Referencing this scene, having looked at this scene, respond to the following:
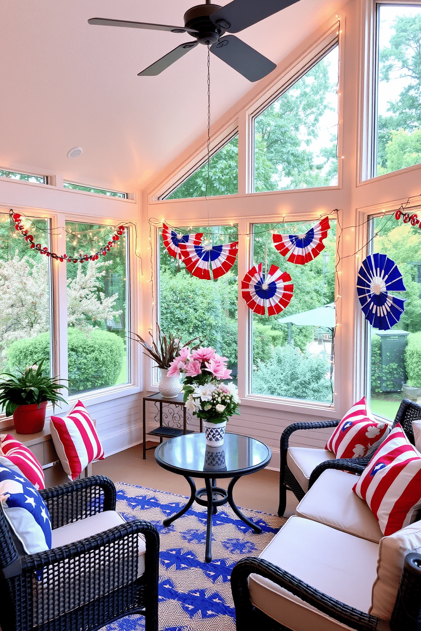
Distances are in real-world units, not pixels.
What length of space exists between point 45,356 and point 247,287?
190cm

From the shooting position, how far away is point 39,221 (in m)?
4.03

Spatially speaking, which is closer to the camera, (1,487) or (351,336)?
(1,487)

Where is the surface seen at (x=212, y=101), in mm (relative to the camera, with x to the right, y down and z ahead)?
(17, -1945, 4289)

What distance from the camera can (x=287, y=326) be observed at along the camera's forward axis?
4348 mm

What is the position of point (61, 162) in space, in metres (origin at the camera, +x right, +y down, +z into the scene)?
(-1.26, -1.30, 4.00)

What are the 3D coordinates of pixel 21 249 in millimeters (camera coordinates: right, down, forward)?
(-1549, -541, 3877)

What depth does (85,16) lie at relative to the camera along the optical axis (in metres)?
2.90

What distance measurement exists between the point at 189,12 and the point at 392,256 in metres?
2.26

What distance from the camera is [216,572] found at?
273 cm

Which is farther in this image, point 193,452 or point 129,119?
point 129,119

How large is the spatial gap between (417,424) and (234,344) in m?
2.18

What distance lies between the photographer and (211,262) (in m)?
4.59

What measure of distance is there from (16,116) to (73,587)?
9.81ft

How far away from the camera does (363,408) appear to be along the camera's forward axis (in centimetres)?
324

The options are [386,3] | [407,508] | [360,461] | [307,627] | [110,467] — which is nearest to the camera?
[307,627]

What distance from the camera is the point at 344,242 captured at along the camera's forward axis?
13.1 ft

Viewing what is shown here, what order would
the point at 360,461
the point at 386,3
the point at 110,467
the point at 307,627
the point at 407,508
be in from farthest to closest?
1. the point at 110,467
2. the point at 386,3
3. the point at 360,461
4. the point at 407,508
5. the point at 307,627

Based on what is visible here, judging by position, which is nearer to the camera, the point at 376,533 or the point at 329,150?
the point at 376,533

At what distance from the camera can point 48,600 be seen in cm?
181

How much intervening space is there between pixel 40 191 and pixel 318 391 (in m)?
2.95

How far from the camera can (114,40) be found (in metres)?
3.16

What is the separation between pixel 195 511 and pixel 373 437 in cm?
143
